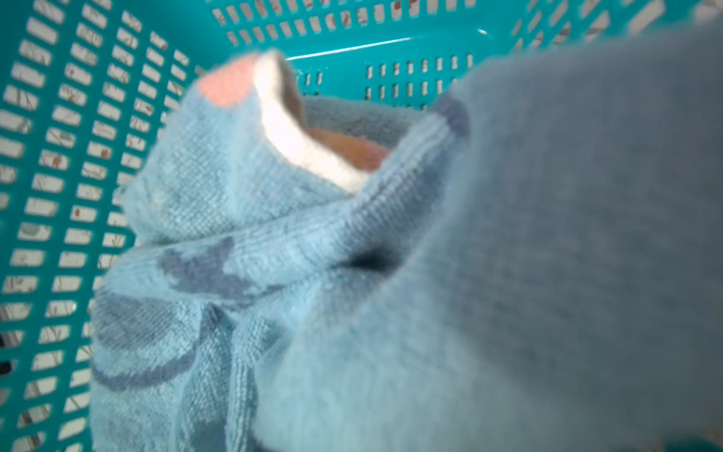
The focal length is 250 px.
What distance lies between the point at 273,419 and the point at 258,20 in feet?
0.681

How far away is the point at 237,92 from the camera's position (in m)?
0.068

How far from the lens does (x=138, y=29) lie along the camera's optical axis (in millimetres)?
148

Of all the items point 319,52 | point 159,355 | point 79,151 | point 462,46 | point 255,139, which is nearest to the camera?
point 255,139

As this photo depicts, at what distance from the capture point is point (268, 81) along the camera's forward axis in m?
0.066

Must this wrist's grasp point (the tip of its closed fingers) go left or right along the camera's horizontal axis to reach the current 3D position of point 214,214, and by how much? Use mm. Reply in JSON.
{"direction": "left", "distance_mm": 42}

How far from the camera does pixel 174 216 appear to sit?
0.243 ft

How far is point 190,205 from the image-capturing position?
0.238ft

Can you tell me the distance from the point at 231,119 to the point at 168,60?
0.149 m

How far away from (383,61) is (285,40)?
71mm

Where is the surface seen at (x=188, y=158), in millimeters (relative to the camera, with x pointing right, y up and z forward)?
(-48, 16, 71)

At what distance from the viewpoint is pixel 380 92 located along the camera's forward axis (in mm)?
169

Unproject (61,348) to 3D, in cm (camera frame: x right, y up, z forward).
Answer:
(-16.4, -6.6, 13.9)

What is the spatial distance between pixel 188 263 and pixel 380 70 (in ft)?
0.525

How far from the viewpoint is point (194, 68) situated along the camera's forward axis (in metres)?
0.179

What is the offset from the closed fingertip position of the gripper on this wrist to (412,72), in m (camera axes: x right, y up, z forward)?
(0.035, 0.142, 0.071)

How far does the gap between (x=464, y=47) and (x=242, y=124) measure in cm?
16.0

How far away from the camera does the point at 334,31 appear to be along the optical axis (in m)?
0.174

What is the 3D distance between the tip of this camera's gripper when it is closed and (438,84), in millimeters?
156

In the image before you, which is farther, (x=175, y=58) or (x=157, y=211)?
(x=175, y=58)

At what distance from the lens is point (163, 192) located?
0.240 feet

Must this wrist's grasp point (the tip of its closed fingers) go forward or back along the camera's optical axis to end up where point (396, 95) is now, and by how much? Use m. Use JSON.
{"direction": "forward", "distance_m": 0.071}

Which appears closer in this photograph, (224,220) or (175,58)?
(224,220)

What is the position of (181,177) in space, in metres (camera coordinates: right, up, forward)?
(-0.050, 0.012, 0.072)

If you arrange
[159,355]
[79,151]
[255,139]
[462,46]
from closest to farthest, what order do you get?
1. [255,139]
2. [159,355]
3. [79,151]
4. [462,46]

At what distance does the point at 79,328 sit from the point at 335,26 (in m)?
0.233

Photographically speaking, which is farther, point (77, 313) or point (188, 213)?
point (77, 313)
